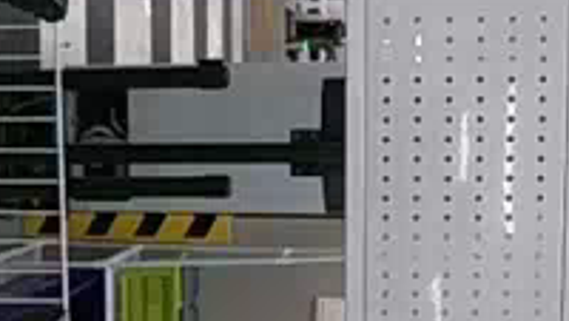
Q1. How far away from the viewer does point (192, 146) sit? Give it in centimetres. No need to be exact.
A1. about 147 cm

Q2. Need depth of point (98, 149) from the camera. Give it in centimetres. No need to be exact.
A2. about 150 cm

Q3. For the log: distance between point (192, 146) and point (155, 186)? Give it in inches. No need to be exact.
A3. about 14 in

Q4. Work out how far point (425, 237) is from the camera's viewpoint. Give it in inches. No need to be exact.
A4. about 20 in

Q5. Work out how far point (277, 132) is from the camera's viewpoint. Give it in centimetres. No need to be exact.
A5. about 227 cm

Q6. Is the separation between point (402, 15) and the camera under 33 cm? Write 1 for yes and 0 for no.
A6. 0

